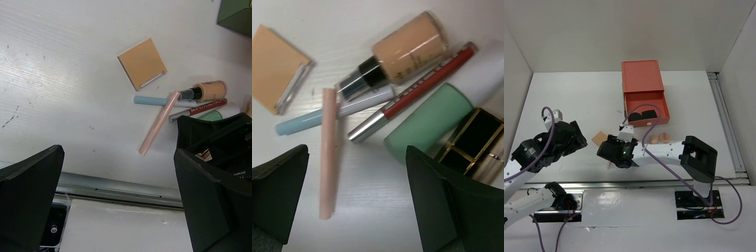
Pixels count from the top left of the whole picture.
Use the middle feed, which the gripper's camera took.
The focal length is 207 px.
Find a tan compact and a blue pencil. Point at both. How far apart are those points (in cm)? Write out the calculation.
Tan compact: pixel (271, 69), depth ≈ 21.2 cm
Blue pencil: pixel (304, 122), depth ≈ 21.2 cm
Offset across the image ≈ 6.6 cm
Depth offset = 21.2 - 21.2 = 0.0 cm
Distance = √(offset across the image² + depth offset²) = √(6.6² + 0.0²) = 6.6 cm
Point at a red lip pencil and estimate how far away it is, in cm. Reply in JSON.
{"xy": [417, 92], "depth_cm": 18.1}
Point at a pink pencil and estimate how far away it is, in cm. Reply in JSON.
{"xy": [328, 152], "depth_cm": 20.0}
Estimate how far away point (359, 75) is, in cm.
17.7
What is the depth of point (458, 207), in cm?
6.8
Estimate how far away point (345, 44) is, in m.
0.201
